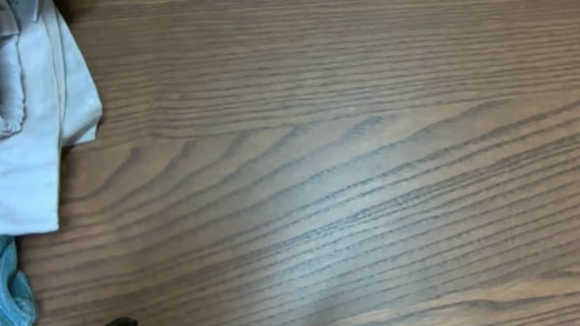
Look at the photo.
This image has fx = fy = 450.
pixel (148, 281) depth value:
25.5cm
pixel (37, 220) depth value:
22.7cm
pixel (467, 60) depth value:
29.9cm
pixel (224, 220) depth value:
26.5cm
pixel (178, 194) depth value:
26.7cm
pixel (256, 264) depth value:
26.0cm
